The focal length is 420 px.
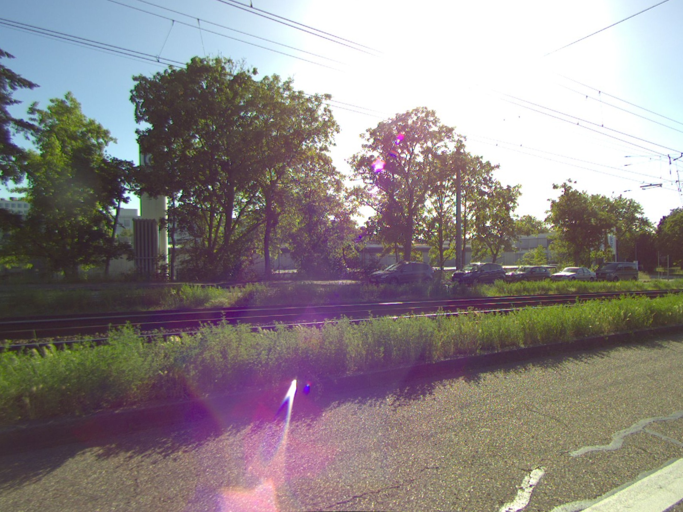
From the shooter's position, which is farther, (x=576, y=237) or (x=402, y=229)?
(x=576, y=237)

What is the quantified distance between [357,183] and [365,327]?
2921 centimetres

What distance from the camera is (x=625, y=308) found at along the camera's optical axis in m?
8.64

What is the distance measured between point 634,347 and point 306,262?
24350 mm

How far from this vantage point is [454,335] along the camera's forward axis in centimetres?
621

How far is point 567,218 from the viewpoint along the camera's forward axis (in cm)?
4488

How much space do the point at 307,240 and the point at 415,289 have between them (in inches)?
656

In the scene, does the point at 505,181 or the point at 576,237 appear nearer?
the point at 505,181

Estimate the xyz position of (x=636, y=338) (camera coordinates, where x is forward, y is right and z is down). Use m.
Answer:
(7.80, 5.55, 1.50)

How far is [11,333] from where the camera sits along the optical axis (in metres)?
6.91

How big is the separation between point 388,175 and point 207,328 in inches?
996

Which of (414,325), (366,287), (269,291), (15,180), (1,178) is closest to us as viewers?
(414,325)

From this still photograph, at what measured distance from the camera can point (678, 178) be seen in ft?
73.7

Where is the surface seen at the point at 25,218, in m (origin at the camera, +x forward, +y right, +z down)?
(31.94, -23.61, -2.70)

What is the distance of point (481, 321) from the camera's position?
678cm

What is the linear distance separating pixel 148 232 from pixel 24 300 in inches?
1037

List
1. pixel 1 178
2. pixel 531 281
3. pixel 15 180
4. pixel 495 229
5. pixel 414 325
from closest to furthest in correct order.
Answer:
pixel 414 325 → pixel 531 281 → pixel 1 178 → pixel 15 180 → pixel 495 229

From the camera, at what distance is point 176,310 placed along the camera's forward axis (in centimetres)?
1054

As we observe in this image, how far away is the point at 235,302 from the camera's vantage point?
475 inches

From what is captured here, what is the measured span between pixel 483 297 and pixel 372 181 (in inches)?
763

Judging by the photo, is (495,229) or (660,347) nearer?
(660,347)

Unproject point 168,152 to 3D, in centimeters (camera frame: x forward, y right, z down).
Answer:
(2471, -1005, -580)

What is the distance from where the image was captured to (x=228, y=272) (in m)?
26.5
